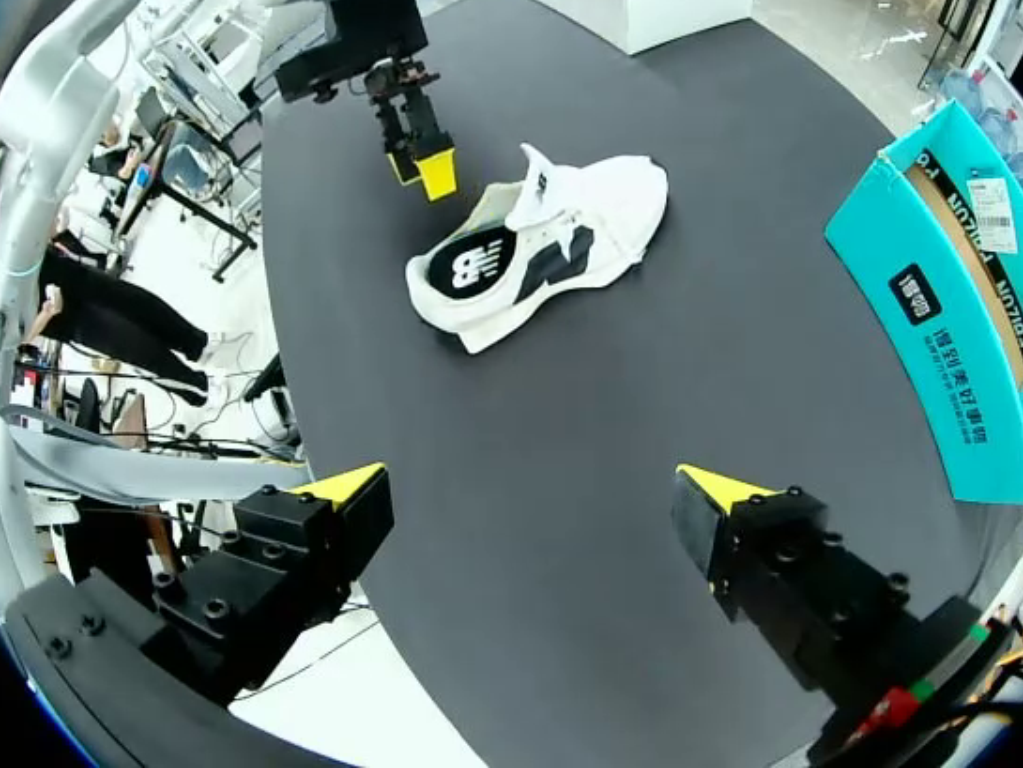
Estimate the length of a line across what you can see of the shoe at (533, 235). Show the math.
Real size ≈ 14.1 cm
Opposite edges: (486, 189), (588, 288)
Size in pixels = √((588 − 486)² + (288 − 189)²) = 142 px
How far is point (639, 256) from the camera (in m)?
0.385
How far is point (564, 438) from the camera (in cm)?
37.3
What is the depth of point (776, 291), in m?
0.363
